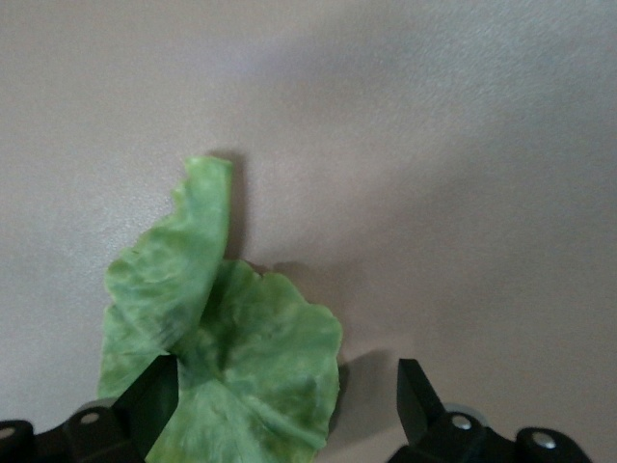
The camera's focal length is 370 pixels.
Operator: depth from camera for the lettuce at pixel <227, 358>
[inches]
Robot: 6.1 inches.
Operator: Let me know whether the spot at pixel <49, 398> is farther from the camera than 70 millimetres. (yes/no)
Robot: Yes.
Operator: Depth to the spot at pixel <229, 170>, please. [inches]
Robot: 5.3 inches.
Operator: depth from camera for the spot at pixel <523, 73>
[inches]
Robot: 5.3 inches.
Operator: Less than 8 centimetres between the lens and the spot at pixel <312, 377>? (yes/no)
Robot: No.
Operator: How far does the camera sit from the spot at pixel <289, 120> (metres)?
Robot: 0.139 metres.
